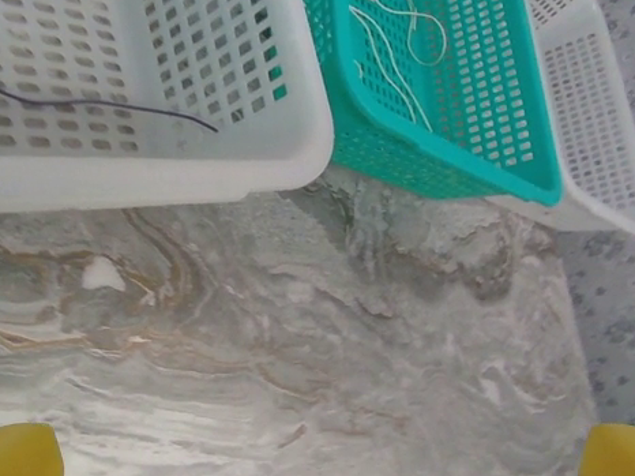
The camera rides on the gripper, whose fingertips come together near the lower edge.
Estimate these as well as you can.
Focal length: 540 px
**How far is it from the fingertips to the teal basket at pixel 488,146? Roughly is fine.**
44 cm

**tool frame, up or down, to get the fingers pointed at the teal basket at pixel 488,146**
Down

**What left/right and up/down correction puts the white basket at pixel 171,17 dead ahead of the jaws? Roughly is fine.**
Left 8 cm; up 6 cm

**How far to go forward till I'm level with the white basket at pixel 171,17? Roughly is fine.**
25 cm

